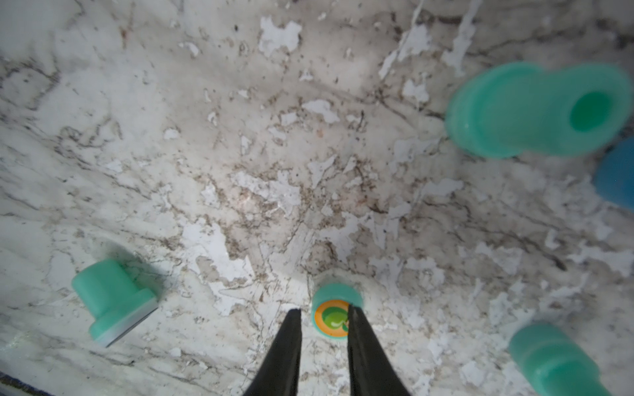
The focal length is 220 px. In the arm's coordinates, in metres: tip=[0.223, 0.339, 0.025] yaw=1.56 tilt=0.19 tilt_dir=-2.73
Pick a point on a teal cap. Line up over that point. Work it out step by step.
Teal cap: at (120, 304)
Going straight down, the gripper lands at: (321, 303)
Gap right in the image ~ -0.096 m
Gap up in the image ~ -0.001 m
Image right, in the arm's axes = (cos(yaw), sin(yaw)) = (cos(1.56), sin(1.56)) = (0.011, 1.000)
Image up, in the arm's axes = (-sin(yaw), cos(yaw)) = (-1.000, 0.011)
Move = gap right * image right + gap up * image up = -0.096 * (0.011, 1.000) + (-0.001) * (-1.000, 0.011) = (0.000, -0.096) m
New position = tip + move = (0.223, 0.339) + (0.000, -0.096) = (0.223, 0.243) m
Distance to move = sqrt(0.000**2 + (-0.096)**2) = 0.096 m
Already lined up (within 0.02 m)? 0.096 >= 0.02, so no
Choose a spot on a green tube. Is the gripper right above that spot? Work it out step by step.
Green tube: at (522, 108)
Going straight down, the gripper lands at: (321, 303)
Gap right in the image ~ 0.050 m
Gap up in the image ~ 0.081 m
Image right, in the arm's axes = (cos(yaw), sin(yaw)) = (cos(1.56), sin(1.56)) = (0.011, 1.000)
Image up, in the arm's axes = (-sin(yaw), cos(yaw)) = (-1.000, 0.011)
Move = gap right * image right + gap up * image up = 0.050 * (0.011, 1.000) + 0.081 * (-1.000, 0.011) = (-0.080, 0.051) m
New position = tip + move = (0.223, 0.339) + (-0.080, 0.051) = (0.143, 0.390) m
Distance to move = sqrt((-0.080)**2 + 0.051**2) = 0.095 m
Lined up (within 0.02 m)? 0.095 >= 0.02, so no
